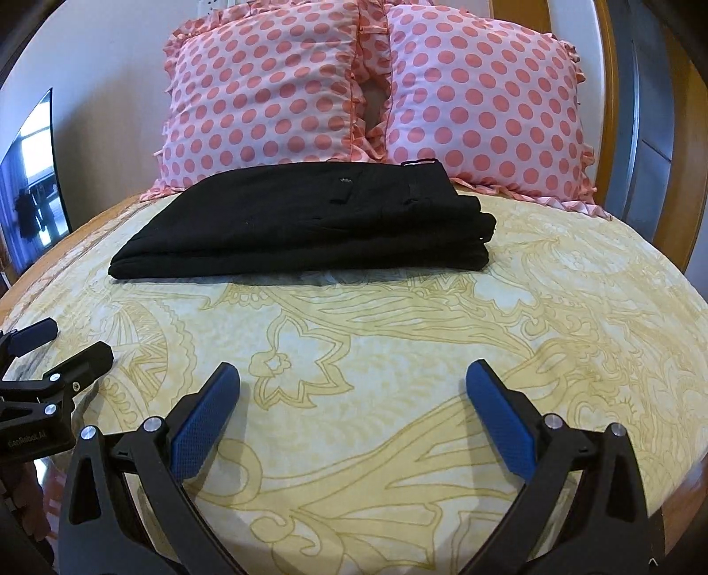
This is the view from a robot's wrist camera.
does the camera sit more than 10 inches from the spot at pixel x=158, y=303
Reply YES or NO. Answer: NO
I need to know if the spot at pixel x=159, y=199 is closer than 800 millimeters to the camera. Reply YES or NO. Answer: YES
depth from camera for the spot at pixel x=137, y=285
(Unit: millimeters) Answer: 174 millimeters
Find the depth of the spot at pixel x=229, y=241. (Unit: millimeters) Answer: 164 millimeters
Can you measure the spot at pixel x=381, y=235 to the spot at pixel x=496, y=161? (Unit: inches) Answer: 13 inches
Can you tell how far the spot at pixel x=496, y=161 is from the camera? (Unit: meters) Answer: 0.35 meters
